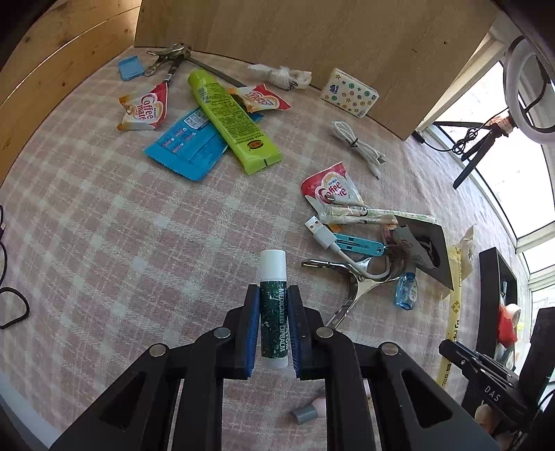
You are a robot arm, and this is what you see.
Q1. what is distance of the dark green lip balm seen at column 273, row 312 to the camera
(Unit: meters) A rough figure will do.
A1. 0.11 meters.

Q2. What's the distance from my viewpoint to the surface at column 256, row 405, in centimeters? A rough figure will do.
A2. 13 centimeters.

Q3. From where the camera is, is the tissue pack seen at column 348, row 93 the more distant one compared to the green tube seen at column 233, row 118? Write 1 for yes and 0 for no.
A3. 1

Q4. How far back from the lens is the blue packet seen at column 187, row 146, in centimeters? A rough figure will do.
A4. 17 centimeters.

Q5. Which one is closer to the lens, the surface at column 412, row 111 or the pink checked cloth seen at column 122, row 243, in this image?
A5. The pink checked cloth seen at column 122, row 243.

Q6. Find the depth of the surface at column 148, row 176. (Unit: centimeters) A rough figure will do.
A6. 16 centimeters.

